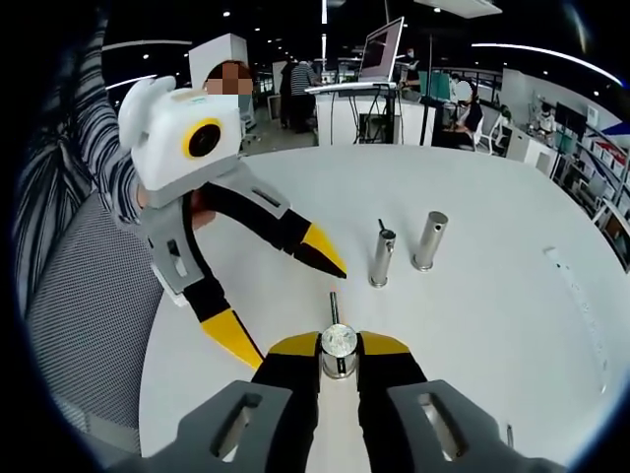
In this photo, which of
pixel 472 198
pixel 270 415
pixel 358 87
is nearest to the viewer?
pixel 270 415

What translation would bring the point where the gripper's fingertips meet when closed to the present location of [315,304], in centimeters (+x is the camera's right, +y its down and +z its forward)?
(-1.6, -0.2, 6.4)

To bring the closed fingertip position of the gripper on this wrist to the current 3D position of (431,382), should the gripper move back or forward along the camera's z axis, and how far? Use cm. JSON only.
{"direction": "back", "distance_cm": 7.2}

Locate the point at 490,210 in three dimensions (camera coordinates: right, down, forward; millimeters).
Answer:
(295, -56, 291)

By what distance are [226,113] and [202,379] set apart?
20.8 cm

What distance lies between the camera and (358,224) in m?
0.274

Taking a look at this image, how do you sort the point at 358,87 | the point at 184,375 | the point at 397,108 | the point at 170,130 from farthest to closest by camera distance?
the point at 397,108, the point at 358,87, the point at 184,375, the point at 170,130

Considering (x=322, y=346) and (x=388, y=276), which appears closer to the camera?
(x=322, y=346)

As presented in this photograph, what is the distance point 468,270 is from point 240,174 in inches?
10.10

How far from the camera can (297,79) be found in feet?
8.248

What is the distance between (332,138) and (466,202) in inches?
73.74

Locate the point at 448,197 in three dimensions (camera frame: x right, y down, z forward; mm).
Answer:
(212, -77, 318)

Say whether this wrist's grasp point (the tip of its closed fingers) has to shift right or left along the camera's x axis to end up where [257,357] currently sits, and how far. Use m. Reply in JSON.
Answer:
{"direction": "left", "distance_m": 0.045}

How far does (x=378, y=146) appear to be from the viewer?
512 mm

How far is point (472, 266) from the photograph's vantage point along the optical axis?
0.682 feet

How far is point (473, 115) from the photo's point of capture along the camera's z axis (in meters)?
1.540

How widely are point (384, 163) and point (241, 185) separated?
357 mm

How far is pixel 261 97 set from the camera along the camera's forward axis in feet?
12.654

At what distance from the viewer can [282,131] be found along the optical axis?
11.744 ft

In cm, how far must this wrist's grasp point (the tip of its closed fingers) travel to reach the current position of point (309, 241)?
7.1

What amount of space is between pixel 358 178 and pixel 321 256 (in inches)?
9.91

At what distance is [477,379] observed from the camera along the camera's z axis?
0.378ft

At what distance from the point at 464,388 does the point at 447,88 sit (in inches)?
74.54

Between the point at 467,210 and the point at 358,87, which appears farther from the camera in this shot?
the point at 358,87

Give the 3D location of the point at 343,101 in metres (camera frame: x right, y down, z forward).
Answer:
(0.143, -1.319, 1.642)

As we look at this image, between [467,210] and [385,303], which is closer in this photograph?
[385,303]

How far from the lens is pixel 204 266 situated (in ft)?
0.358
